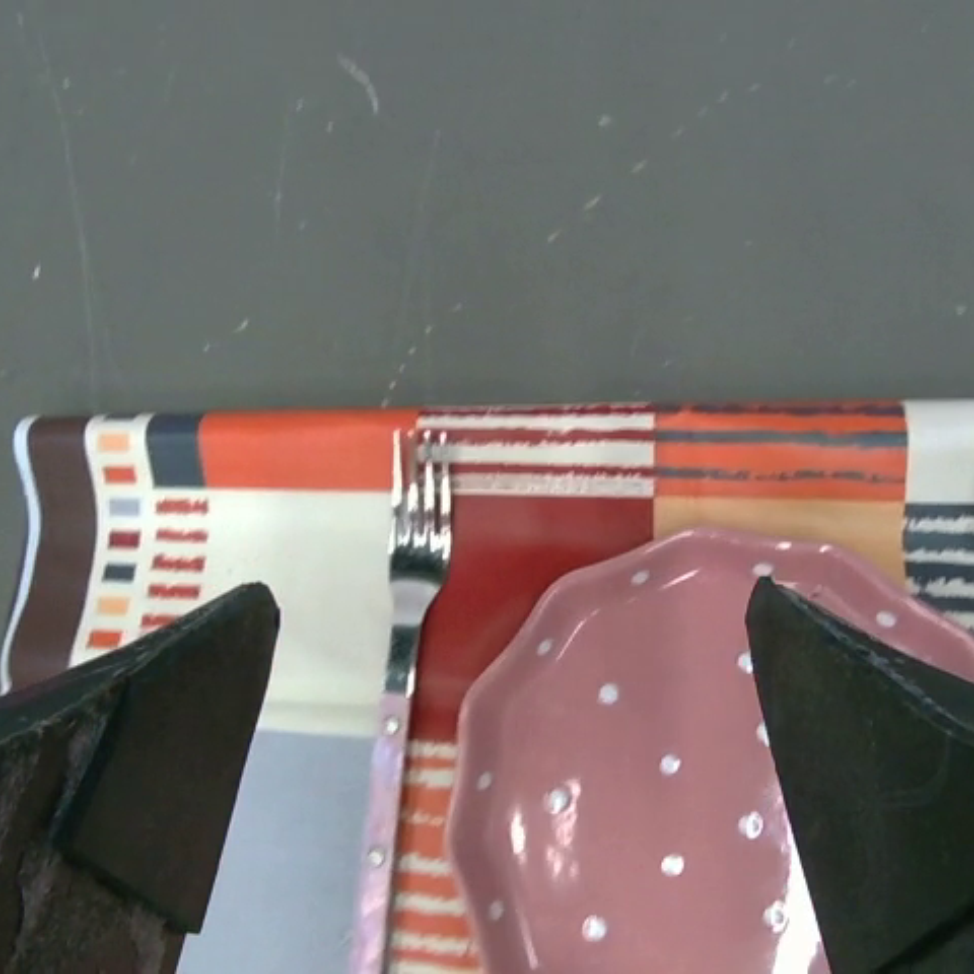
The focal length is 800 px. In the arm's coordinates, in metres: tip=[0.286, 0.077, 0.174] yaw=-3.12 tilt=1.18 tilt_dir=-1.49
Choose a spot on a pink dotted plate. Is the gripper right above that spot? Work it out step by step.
Pink dotted plate: pixel (619, 837)
Spot straight below the gripper: (570, 670)
Offset right in the image ~ 0.017 m
Offset up in the image ~ -0.056 m
Image right, in the arm's axes = (cos(yaw), sin(yaw)) = (cos(-3.12), sin(-3.12)) = (-1.000, -0.022)
Image up, in the arm's axes = (-sin(yaw), cos(yaw)) = (0.022, -1.000)
Move = offset right * image right + offset up * image up = 0.017 * (-1.000, -0.022) + (-0.056) * (0.022, -1.000) = (-0.018, 0.056) m
New position = tip + move = (0.286, 0.077) + (-0.018, 0.056) = (0.268, 0.133) m
Distance to move = sqrt((-0.018)**2 + 0.056**2) = 0.059 m
Lined up (within 0.02 m)? 0.059 >= 0.02, so no
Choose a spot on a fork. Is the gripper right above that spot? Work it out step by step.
Fork: pixel (421, 506)
Spot straight below the gripper: (570, 670)
Offset right in the image ~ -0.059 m
Offset up in the image ~ 0.065 m
Image right, in the arm's axes = (cos(yaw), sin(yaw)) = (cos(-3.12), sin(-3.12)) = (-1.000, -0.022)
Image up, in the arm's axes = (-sin(yaw), cos(yaw)) = (0.022, -1.000)
Move = offset right * image right + offset up * image up = -0.059 * (-1.000, -0.022) + 0.065 * (0.022, -1.000) = (0.060, -0.064) m
New position = tip + move = (0.286, 0.077) + (0.060, -0.064) = (0.346, 0.013) m
Distance to move = sqrt(0.060**2 + (-0.064)**2) = 0.088 m
Lined up (within 0.02 m)? 0.088 >= 0.02, so no
